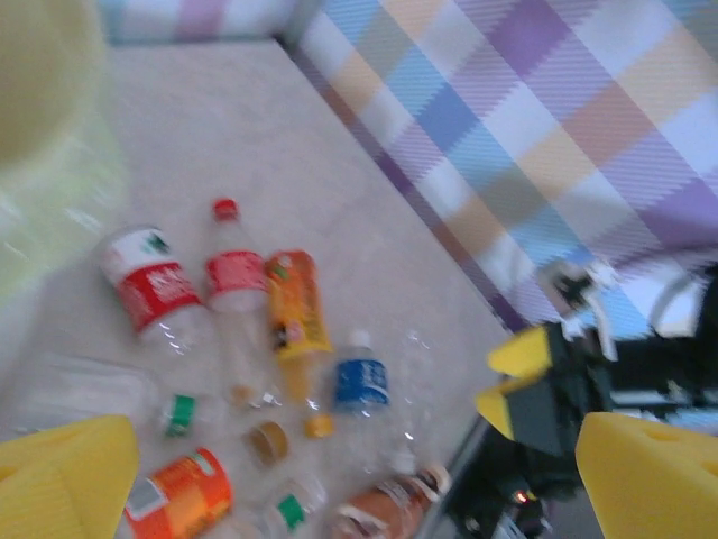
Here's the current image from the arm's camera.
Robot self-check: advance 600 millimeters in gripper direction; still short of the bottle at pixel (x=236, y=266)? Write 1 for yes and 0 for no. 0
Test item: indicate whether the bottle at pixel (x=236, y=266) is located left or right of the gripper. Left.
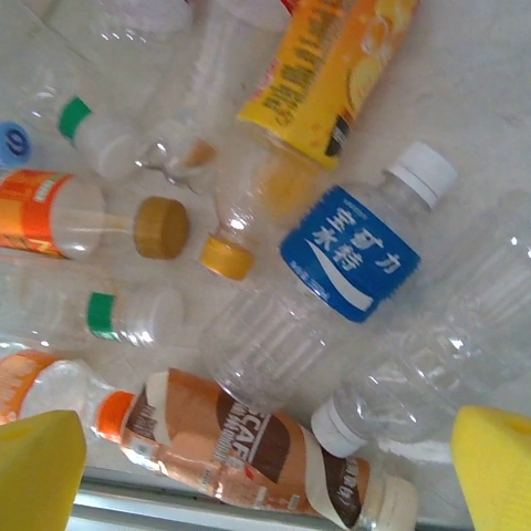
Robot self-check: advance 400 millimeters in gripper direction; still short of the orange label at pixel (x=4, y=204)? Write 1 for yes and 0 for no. 0
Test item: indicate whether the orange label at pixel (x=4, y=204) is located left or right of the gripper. Left.
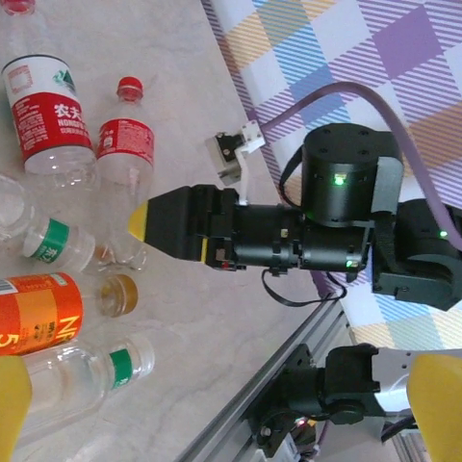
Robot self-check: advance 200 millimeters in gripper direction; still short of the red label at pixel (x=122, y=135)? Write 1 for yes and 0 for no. 1
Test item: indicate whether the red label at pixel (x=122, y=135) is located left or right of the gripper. Left.
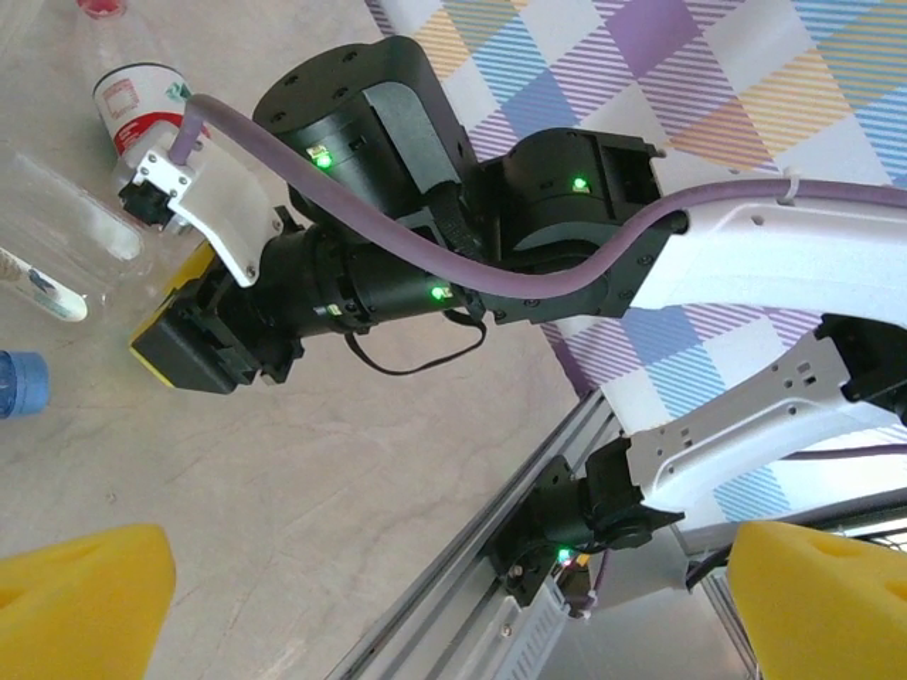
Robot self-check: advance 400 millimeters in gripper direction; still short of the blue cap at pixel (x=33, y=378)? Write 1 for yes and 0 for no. 0
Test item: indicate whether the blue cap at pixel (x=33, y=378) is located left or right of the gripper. Left.
